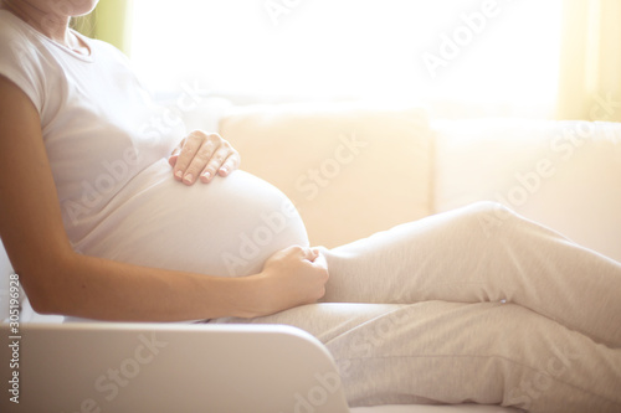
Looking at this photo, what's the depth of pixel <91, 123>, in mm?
roughly 810 millimetres
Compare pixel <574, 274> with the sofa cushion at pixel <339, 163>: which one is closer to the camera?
pixel <574, 274>
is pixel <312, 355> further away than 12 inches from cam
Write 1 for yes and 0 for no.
1
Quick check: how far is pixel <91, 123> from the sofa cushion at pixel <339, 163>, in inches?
roughly 19.6 inches
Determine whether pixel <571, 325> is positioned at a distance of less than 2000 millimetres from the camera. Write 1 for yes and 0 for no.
1
